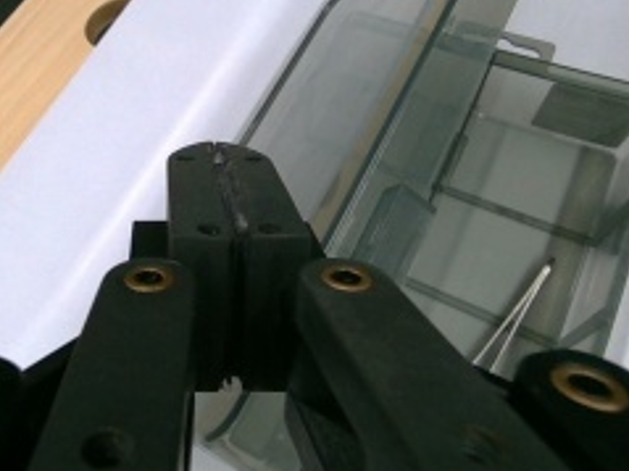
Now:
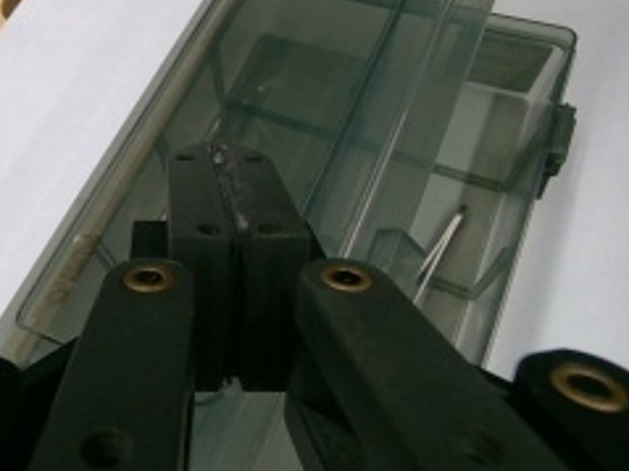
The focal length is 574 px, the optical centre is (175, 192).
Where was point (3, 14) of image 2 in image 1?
[89, 39]
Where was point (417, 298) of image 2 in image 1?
[503, 346]
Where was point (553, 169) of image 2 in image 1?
out of view
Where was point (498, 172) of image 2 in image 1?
[586, 225]
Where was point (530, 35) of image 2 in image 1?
[627, 95]
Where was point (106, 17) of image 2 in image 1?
[193, 48]
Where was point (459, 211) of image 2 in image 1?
[547, 263]
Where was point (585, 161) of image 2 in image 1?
out of view
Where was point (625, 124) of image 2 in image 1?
out of view
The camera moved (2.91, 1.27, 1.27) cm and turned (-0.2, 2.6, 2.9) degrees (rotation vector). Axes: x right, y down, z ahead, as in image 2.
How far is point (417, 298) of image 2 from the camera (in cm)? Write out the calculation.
Same point in image 1: (503, 346)
Lens distortion: small
Without the rotation = (503, 346) rotated by (0.2, -2.6, -2.9) degrees = (476, 324)
Parallax in x = 476 - 417 = 59 px
Pixels from centre = 476 - 175 = 301 px
Depth = (focal length * move right - pixels from centre * move ahead) / parallax = (574 * 2.91 - 301 * 1.27) / 59 = (1670.34 - 382.27) / 59 = 1288.07 / 59 = 21.8 cm
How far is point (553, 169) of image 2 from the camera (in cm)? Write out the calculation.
Same point in image 1: out of view, so can't triangulate
Depth ~ 20.2 cm
